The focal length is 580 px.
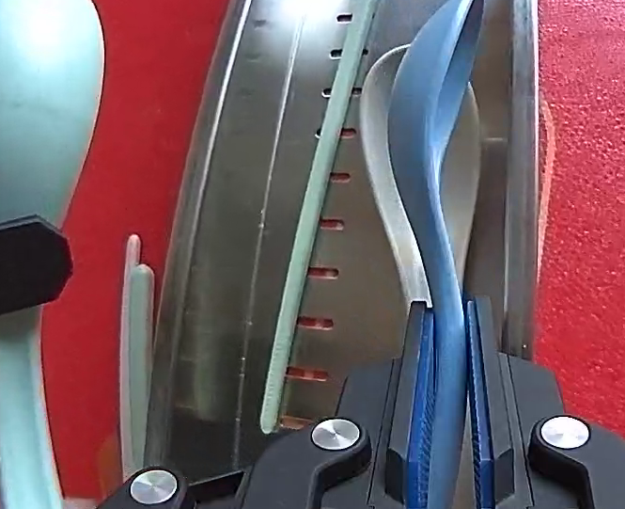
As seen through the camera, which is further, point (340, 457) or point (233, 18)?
point (233, 18)

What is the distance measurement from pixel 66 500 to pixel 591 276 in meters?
0.205

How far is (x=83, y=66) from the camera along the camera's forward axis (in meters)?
0.115

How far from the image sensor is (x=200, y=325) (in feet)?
0.526

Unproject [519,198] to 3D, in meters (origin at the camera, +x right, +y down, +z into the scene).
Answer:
(0.047, -0.013, 0.128)

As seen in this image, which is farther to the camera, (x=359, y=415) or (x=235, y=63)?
(x=235, y=63)

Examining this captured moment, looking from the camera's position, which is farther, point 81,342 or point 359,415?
point 81,342

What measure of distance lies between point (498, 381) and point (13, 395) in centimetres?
10.5

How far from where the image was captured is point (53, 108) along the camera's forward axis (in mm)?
111

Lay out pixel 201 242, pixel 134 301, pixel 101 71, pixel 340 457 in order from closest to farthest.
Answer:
1. pixel 340 457
2. pixel 101 71
3. pixel 201 242
4. pixel 134 301

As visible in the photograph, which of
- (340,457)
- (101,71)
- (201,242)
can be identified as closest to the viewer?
(340,457)

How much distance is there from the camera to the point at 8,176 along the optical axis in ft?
0.361

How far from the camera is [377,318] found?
0.173 meters

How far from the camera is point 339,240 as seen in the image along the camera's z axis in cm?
18.3

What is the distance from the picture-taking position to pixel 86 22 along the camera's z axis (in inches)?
4.63

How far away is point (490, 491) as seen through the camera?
0.073 m

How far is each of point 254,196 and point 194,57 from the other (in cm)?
7.7

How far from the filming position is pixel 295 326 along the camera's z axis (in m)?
0.181

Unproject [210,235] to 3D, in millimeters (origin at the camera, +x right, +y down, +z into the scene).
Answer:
(-29, -5, 164)

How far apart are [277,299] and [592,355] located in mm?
97

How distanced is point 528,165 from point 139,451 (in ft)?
0.501

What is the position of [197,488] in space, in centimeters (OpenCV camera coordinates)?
(-1.8, 3.5, 8.1)

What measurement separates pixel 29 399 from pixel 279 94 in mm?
128
